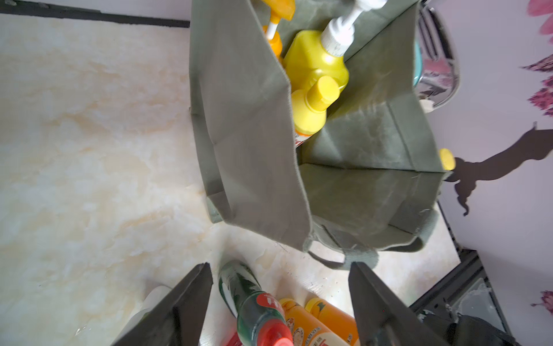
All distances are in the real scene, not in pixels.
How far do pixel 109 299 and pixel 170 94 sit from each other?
31.9cm

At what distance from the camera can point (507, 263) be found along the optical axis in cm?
54.6

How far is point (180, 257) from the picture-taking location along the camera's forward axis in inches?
12.29

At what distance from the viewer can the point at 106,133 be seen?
31.5 centimetres

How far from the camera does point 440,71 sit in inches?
16.24

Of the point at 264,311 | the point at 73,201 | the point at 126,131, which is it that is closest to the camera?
the point at 264,311

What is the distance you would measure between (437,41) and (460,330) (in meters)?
0.556

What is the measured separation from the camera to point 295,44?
0.770ft

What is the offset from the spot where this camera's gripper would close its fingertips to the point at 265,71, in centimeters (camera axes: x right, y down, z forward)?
(-0.9, -10.8, 3.0)

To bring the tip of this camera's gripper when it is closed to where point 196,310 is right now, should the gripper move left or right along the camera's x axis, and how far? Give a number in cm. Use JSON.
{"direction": "left", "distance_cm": 3.5}

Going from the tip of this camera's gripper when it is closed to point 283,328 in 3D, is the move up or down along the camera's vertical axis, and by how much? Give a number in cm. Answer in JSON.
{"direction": "down", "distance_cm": 8.0}

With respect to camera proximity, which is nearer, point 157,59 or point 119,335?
point 119,335

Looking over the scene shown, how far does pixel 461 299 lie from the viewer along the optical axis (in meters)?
0.517

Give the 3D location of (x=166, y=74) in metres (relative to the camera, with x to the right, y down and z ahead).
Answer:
(-0.218, -0.167, 0.376)

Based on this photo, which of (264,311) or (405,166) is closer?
(264,311)

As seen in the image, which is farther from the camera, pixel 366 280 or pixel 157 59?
pixel 157 59

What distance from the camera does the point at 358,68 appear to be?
11.02 inches

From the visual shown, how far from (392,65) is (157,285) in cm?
43.4

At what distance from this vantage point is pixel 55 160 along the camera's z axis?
0.283m

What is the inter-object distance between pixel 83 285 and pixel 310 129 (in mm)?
362

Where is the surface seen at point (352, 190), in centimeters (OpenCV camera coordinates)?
(11.2, 3.4, 29.0)

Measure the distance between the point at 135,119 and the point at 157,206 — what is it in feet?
0.487

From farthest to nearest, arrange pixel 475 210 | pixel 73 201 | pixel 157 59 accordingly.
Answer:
1. pixel 475 210
2. pixel 157 59
3. pixel 73 201

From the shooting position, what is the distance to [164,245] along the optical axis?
308 mm

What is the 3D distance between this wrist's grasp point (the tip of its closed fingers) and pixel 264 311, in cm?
12.3

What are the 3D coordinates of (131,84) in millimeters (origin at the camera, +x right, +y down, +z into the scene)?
(-266, -138, 347)

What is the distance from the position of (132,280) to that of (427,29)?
713 mm
